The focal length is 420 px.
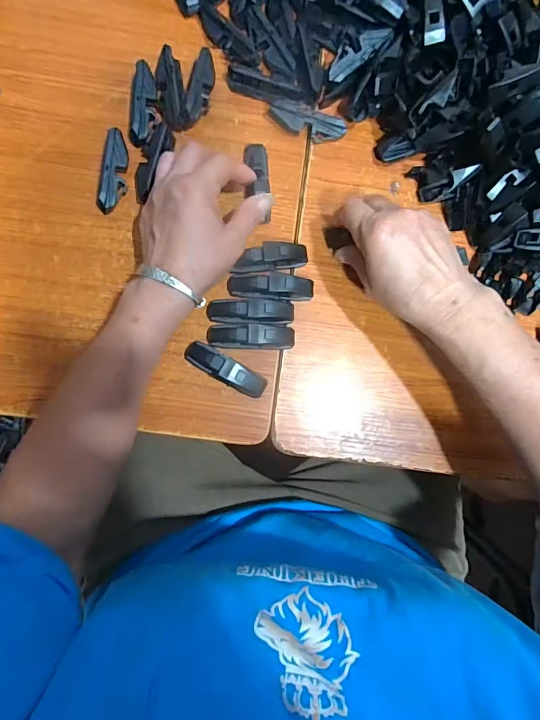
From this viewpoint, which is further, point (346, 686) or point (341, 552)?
point (341, 552)

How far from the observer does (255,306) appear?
0.366 m

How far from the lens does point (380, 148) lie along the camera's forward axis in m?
0.401

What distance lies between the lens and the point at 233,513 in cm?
42.5

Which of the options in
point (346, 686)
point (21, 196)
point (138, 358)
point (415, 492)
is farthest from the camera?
point (415, 492)

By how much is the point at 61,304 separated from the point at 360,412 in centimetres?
28.9

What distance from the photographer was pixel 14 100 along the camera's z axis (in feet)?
1.266

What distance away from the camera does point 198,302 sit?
1.091 feet

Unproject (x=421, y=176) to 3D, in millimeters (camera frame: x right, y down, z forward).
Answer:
(146, -177, 406)

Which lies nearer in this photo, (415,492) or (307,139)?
(307,139)

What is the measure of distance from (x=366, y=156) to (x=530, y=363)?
0.248m

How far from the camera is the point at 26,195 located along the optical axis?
0.380 metres

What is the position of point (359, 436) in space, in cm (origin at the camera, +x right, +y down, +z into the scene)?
(8.3, 7.2, 39.1)

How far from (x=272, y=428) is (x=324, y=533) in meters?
0.101

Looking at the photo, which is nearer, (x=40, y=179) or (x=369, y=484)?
(x=40, y=179)

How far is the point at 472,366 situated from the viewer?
0.310m

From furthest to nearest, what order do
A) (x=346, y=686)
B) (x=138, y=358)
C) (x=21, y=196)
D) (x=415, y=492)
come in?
(x=415, y=492) > (x=21, y=196) > (x=138, y=358) > (x=346, y=686)

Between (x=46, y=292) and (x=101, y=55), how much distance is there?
23.2 centimetres

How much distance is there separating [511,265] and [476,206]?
0.066m

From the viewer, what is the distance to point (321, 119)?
15.40 inches

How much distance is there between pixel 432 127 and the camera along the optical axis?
1.248ft

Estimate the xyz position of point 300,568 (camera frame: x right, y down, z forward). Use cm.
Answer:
(2.1, 14.6, 29.4)

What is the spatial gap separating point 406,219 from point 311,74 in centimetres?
19.3
